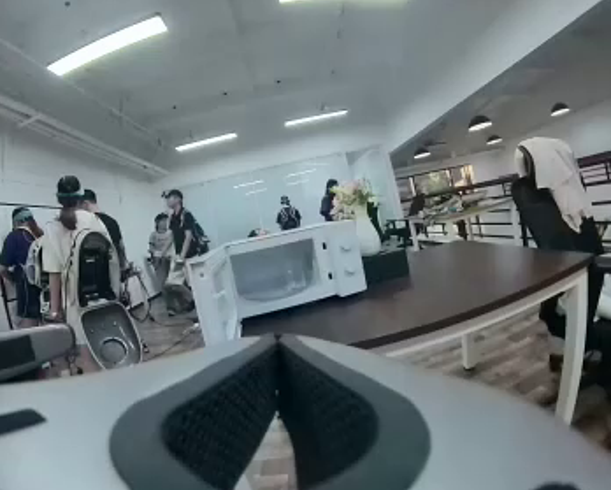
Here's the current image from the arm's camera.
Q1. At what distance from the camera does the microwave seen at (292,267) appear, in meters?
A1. 0.93

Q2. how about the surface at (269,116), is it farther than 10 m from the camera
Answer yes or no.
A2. no

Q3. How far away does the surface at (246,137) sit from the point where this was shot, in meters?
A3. 5.36

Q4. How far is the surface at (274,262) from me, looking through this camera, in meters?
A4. 0.91

